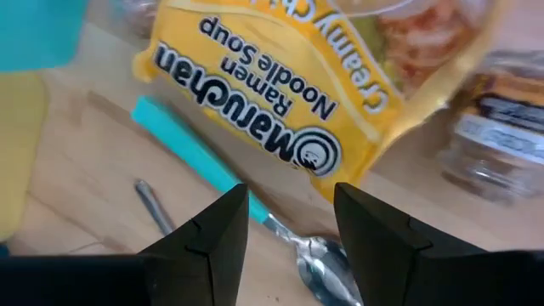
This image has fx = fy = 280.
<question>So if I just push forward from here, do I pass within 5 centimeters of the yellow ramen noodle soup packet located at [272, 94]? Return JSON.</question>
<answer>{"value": true}</answer>
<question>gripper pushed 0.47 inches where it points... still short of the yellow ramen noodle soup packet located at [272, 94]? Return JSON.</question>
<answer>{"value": true}</answer>
